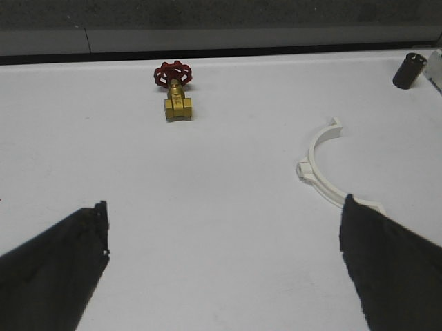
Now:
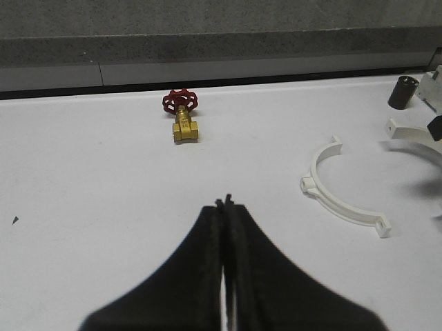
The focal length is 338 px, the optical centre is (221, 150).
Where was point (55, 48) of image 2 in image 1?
[36, 11]
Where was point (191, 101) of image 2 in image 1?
[185, 74]
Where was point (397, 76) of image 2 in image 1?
[405, 53]
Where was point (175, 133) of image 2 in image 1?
[167, 110]
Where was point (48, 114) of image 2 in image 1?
[31, 83]
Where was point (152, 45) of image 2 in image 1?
[144, 10]
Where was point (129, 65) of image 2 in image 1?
[118, 31]
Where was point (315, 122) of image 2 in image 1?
[315, 100]
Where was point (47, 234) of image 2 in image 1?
[30, 216]
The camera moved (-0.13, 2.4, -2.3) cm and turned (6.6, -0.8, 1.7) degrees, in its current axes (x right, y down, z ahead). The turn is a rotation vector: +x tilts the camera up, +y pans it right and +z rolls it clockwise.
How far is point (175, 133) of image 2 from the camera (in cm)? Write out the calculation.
In image 1: (167, 110)
Lens distortion: small
Corrected for the turn = (167, 110) rotated by (-6.6, 0.8, -1.7) degrees = (172, 151)
Disparity in y = 151 - 133 = 18 px
Pixels from centre = 151 - 150 = 1 px
Depth = (focal length * move down - pixels from centre * move ahead) / disparity = (338 * 2.4 - 1 * (-2.3)) / 18 = (811.2 - (-2.3)) / 18 = 813.5 / 18 = 45.2 cm
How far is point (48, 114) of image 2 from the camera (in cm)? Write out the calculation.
In image 1: (31, 83)
Lens distortion: small
Corrected for the turn = (31, 83) rotated by (-6.6, 0.8, -1.7) degrees = (39, 129)
Disparity in y = 129 - 114 = 15 px
Pixels from centre = 129 - 150 = -21 px
Depth = (focal length * move down - pixels from centre * move ahead) / disparity = (338 * 2.4 - (-21) * (-2.3)) / 15 = (811.2 - 48.3) / 15 = 762.9 / 15 = 50.9 cm
